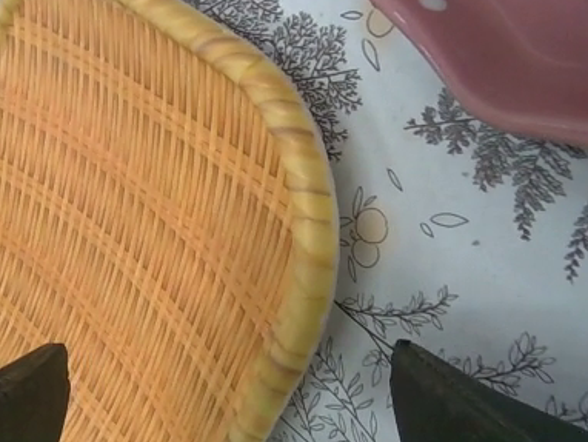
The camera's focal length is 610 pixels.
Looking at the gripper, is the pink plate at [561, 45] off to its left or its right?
Right
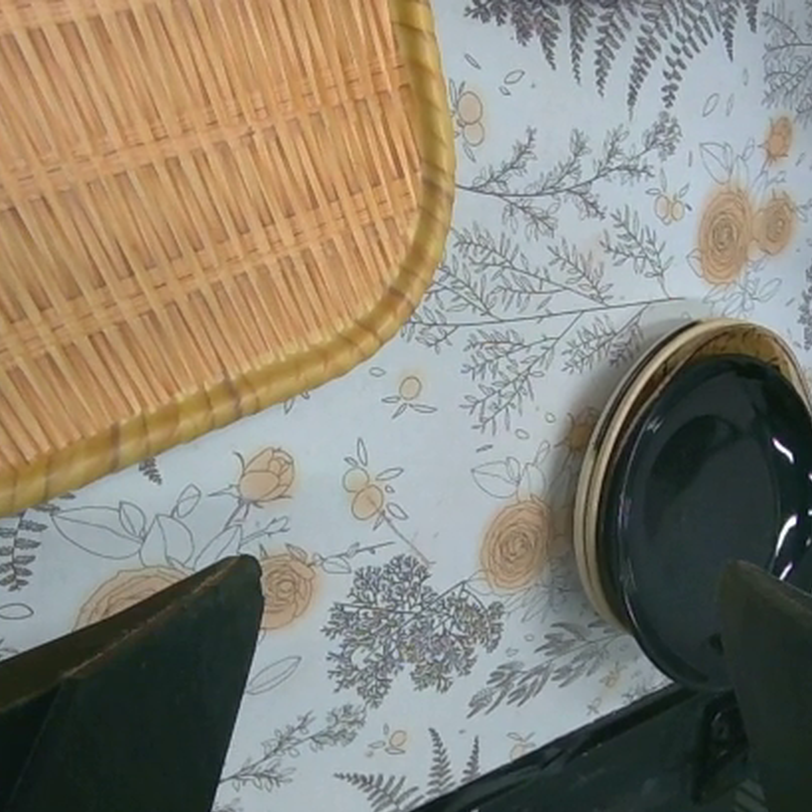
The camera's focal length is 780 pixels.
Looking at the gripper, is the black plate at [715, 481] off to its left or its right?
Right
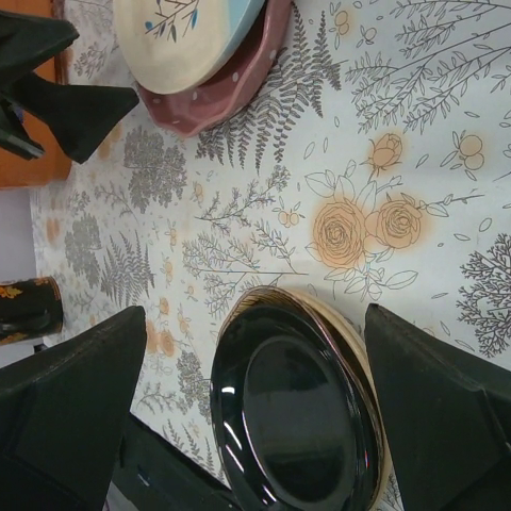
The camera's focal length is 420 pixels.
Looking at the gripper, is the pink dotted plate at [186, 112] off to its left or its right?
Left
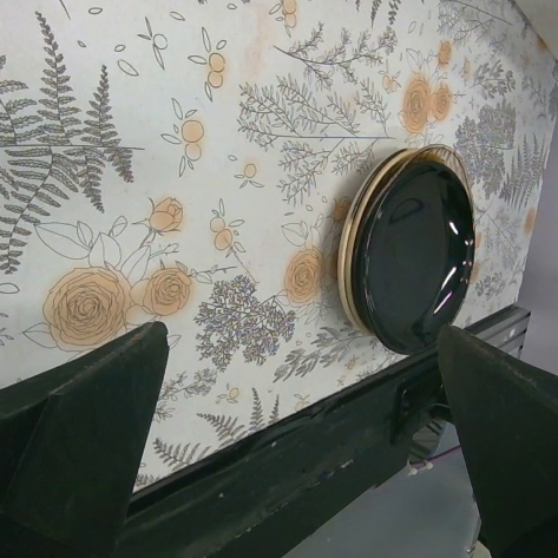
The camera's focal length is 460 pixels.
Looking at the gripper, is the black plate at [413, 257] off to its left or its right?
Right
